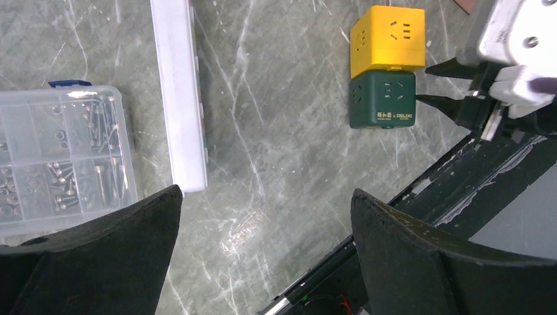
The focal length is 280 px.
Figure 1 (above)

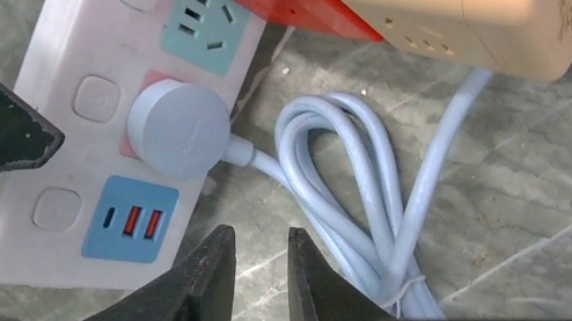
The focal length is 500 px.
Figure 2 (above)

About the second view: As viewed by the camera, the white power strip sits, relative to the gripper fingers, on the left.
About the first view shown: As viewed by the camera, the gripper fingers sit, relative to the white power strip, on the right.
